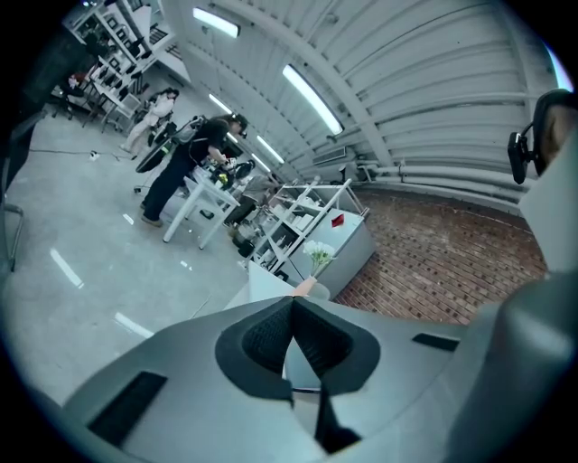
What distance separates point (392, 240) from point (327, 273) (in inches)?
38.94

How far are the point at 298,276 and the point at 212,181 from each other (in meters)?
1.518

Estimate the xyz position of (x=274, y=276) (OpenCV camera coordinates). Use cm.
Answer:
(-9.0, 24.0, 68.1)

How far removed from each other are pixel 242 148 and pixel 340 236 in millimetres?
5788

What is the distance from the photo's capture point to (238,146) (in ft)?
16.832

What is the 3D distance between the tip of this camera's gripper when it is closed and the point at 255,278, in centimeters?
45.4

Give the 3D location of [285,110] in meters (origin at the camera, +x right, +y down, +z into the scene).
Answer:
(-0.134, -2.815, 2.635)

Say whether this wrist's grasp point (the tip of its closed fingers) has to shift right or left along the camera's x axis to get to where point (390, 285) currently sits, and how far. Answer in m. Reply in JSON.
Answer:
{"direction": "right", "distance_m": 1.071}

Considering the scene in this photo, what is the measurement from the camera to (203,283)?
1.217m

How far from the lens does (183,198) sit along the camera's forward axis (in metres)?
2.481

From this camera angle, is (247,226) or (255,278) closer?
(255,278)

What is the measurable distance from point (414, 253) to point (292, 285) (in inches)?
55.66

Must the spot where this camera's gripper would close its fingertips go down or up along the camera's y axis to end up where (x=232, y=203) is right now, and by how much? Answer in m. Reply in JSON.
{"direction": "up", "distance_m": 0.380}

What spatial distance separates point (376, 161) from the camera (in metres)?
1.983

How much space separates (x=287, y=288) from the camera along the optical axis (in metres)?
0.661

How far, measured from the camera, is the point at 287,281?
1309 mm

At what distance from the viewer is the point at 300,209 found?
9.085 ft

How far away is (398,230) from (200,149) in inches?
99.92

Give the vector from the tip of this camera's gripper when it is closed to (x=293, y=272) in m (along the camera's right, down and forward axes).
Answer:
(0.021, 0.441, 1.425)

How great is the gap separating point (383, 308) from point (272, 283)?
4.303 feet

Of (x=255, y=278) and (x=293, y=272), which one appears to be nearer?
(x=255, y=278)

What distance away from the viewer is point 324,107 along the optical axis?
151.8cm

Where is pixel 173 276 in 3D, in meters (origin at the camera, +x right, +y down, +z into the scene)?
(-1.065, 0.421, 0.981)

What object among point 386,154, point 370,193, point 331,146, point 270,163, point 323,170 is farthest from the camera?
point 270,163

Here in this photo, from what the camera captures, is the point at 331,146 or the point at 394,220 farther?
the point at 331,146

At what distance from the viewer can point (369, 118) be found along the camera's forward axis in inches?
59.88

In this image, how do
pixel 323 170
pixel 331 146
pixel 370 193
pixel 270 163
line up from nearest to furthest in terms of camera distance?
pixel 370 193, pixel 331 146, pixel 323 170, pixel 270 163
